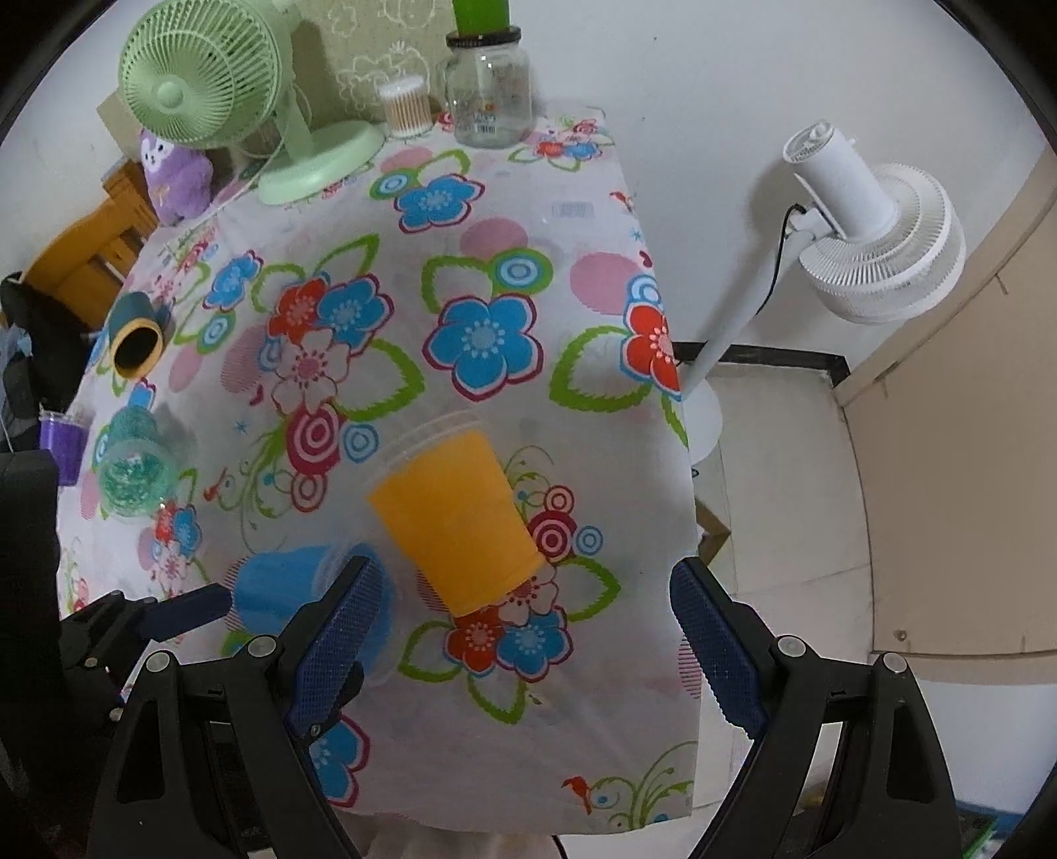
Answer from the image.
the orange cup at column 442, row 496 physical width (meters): 0.059
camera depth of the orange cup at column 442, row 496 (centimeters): 17.0
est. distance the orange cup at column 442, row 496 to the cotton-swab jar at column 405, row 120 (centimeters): 47.0
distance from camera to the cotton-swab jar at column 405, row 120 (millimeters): 353
